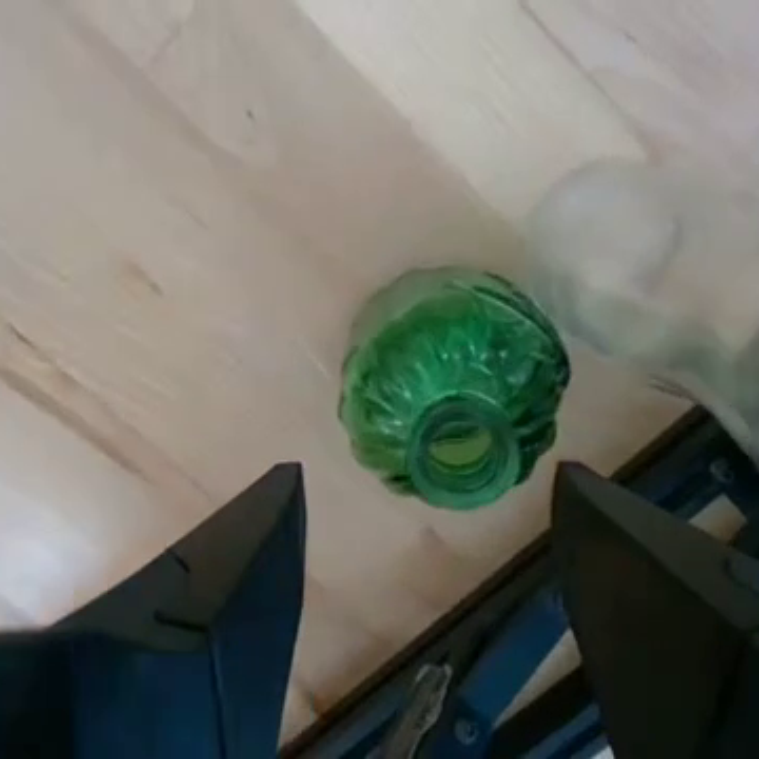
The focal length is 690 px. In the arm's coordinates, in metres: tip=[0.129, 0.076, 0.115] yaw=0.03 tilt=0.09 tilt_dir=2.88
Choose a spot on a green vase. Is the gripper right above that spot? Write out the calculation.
Green vase: at (454, 412)
Where the gripper would land: (441, 375)
Error right in the image ~ 0.004 m
Error up in the image ~ -0.008 m
Image right, in the arm's axes = (cos(yaw), sin(yaw)) = (cos(0.03), sin(0.03)) = (1.000, 0.030)
Image up, in the arm's axes = (-sin(yaw), cos(yaw)) = (-0.030, 1.000)
Move = error right * image right + error up * image up = 0.004 * (1.000, 0.030) + (-0.008) * (-0.030, 1.000) = (0.004, -0.008) m
Target = tip + move = (0.129, 0.076) + (0.004, -0.008) = (0.133, 0.068) m
Length of the move = sqrt(0.004**2 + (-0.008)**2) = 0.009 m
Lined up (within 0.02 m)? 0.009 < 0.02, so yes
